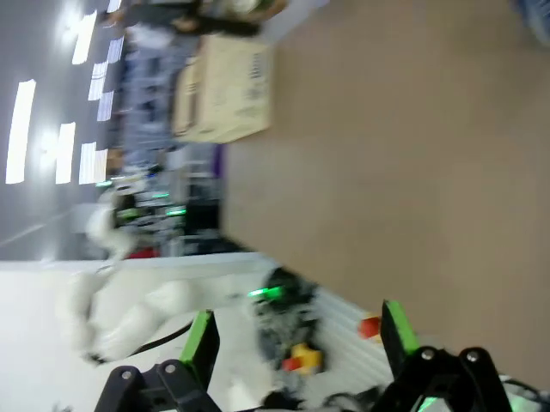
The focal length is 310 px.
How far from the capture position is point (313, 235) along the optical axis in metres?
0.629

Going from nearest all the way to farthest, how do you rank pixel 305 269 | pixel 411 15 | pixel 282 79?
1. pixel 411 15
2. pixel 305 269
3. pixel 282 79

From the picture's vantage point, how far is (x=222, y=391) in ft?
5.620

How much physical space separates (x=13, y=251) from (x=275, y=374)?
2912 millimetres

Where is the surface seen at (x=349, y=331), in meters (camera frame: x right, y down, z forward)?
(0.185, 0.293, 0.697)

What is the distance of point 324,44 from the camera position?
0.582 metres

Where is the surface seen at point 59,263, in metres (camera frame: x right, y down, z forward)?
(-1.428, 0.351, 1.704)

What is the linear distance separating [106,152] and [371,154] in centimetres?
621.1

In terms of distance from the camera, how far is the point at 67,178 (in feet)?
14.063

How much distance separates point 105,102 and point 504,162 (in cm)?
671.1

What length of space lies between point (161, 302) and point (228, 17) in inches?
142.53

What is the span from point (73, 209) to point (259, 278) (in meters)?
5.038

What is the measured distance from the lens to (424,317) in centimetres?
37.4

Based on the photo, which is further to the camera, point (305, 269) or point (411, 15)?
point (305, 269)

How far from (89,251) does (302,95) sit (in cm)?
542.9

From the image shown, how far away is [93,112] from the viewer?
17.268 ft

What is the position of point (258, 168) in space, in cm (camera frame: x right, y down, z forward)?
(-4.3, -12.4, 88.3)

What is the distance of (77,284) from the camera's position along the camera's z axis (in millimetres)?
815

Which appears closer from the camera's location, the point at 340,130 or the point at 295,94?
the point at 340,130

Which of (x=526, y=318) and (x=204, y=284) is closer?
(x=526, y=318)

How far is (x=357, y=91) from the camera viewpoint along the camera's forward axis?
49.9 centimetres

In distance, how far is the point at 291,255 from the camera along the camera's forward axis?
70.5 cm

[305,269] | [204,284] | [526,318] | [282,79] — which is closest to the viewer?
[526,318]
